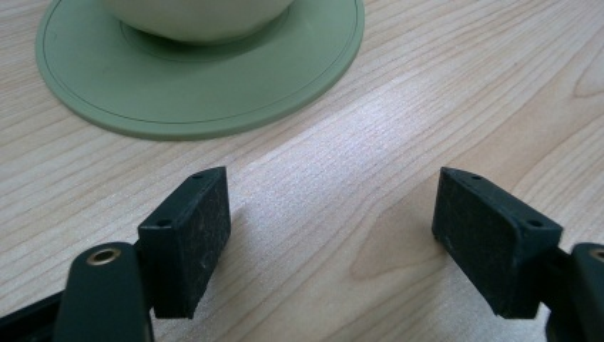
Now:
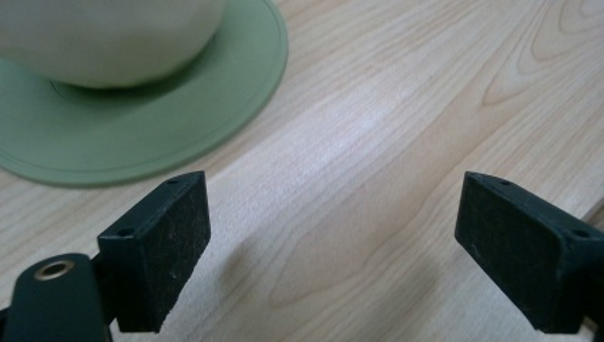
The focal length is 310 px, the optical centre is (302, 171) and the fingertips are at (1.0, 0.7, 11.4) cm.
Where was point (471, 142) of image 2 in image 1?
[563, 133]
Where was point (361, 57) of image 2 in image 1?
[440, 38]
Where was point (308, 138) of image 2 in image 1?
[388, 113]
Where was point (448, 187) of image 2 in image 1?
[539, 175]
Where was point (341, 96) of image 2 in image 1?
[420, 74]
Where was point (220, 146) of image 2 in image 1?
[296, 111]
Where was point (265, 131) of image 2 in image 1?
[342, 101]
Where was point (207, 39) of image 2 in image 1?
[286, 4]
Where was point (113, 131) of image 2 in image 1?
[186, 85]
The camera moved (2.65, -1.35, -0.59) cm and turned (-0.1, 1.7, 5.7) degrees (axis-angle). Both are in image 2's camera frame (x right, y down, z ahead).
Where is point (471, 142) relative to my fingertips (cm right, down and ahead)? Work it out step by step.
In image 1: (563, 133)
Lens distortion: small
Corrected for the turn = (563, 133) rotated by (0.1, -1.7, -5.7) degrees = (543, 109)
Parallax in x = 543 - 471 = 72 px
Pixels from centre = 543 - 302 = 241 px
Depth = (focal length × move right - pixels from centre × move ahead) / parallax = (310 × 2.65 - 241 × (-0.59)) / 72 = (821.5 - (-142.19)) / 72 = 963.69 / 72 = 13.4 cm
Right of the camera = (x - centre x) × depth / focal length = (471 - 302) × 13.4 / 310 = 7.3 cm
Down from the camera = (y - centre y) × depth / focal length = (142 - 171) × 13.4 / 310 = -1.3 cm
Offset = (right, down, depth) - fingertips = (7.3, -1.3, 13.4) - (1.0, 0.7, 11.4) = (6.3, -2.0, 2.0) cm
Between the fingers? no
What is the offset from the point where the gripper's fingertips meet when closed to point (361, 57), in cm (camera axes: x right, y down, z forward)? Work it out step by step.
In image 1: (440, 38)
Lens distortion: small
Corrected for the turn = (440, 38) rotated by (0.1, -1.7, -5.7) degrees = (416, 27)
Parallax in x = 416 - 361 = 55 px
Pixels from centre = 416 - 302 = 114 px
Depth = (focal length × move right - pixels from centre × move ahead) / parallax = (310 × 2.65 - 114 × (-0.59)) / 55 = (821.5 - (-67.26)) / 55 = 888.76 / 55 = 16.2 cm
Right of the camera = (x - centre x) × depth / focal length = (361 - 302) × 16.2 / 310 = 3.1 cm
Down from the camera = (y - centre y) × depth / focal length = (57 - 171) × 16.2 / 310 = -6.0 cm
Offset = (right, down, depth) - fingertips = (3.1, -6.0, 16.2) - (1.0, 0.7, 11.4) = (2.1, -6.7, 4.8) cm
Between the fingers? no
